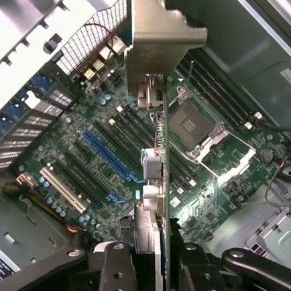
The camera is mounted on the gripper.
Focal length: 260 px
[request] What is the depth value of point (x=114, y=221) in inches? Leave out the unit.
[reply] 15
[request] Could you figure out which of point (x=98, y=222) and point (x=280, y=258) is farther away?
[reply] point (x=98, y=222)
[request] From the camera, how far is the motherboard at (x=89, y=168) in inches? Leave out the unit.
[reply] 15
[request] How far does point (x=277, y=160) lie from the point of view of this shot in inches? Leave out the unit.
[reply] 16
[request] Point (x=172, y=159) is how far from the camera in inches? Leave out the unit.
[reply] 15
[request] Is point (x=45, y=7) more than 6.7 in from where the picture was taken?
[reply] yes
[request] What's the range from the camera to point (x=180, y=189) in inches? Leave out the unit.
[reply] 15
